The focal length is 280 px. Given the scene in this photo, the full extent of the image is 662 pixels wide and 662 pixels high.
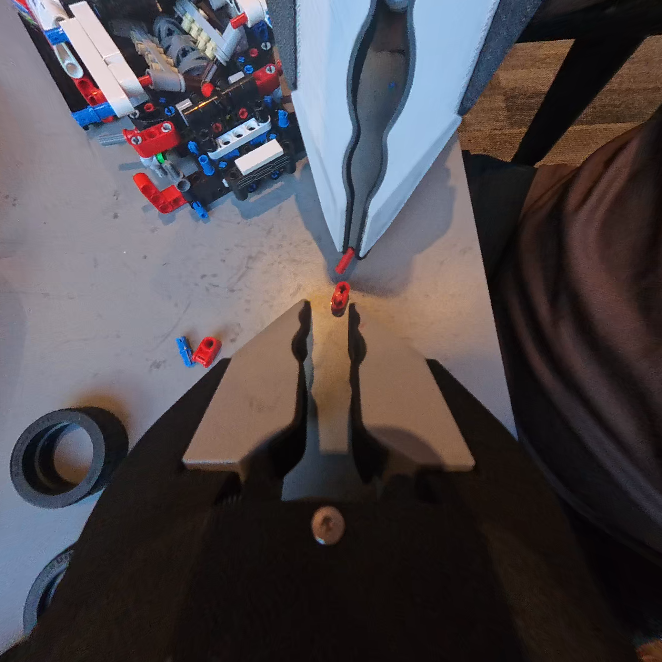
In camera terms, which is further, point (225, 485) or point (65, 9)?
point (65, 9)

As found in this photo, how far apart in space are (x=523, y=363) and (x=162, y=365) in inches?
9.51

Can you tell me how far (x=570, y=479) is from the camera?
201mm

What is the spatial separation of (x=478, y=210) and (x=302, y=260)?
205 millimetres

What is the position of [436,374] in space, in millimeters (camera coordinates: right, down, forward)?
(33, 14, 88)

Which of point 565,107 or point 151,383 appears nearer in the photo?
point 151,383

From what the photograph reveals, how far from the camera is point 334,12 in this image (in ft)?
0.292

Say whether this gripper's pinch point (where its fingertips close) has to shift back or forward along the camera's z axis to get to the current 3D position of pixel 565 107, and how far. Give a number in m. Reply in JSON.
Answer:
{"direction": "forward", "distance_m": 0.153}

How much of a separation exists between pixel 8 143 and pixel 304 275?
201mm

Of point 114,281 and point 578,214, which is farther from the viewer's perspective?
point 578,214

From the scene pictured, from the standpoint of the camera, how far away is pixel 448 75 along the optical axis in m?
0.092

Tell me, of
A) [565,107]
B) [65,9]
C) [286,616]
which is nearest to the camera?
[286,616]

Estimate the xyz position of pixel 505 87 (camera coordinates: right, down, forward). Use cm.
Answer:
(63.8, -88.9, 101.3)

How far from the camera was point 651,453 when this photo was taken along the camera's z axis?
0.476ft

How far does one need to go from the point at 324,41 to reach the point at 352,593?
0.146 metres

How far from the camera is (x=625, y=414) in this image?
0.495 ft

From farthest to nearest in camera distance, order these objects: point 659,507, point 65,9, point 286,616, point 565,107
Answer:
point 565,107
point 659,507
point 65,9
point 286,616

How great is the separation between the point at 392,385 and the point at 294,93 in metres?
0.111

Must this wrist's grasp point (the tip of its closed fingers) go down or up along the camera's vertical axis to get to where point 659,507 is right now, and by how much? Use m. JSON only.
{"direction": "down", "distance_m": 0.113}

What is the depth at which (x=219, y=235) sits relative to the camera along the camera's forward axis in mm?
162

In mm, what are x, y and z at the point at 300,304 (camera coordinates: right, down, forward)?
(-14, -12, 127)

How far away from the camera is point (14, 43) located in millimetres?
184

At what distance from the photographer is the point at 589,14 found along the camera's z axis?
0.643 feet

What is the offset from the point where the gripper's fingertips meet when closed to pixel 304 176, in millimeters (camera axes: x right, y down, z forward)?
(-16, -80, 18)

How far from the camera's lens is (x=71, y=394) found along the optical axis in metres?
0.144

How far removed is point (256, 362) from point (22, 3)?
0.255m

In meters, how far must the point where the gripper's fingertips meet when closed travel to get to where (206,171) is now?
0.097
